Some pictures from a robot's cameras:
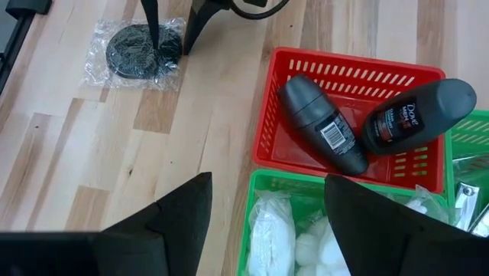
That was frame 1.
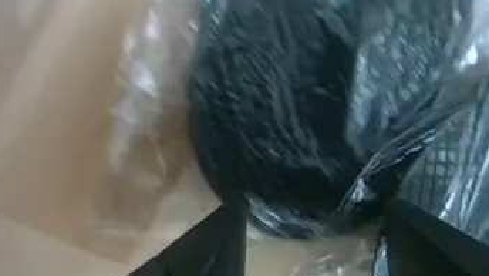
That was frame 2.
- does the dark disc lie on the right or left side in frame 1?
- left
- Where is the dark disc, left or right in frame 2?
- right
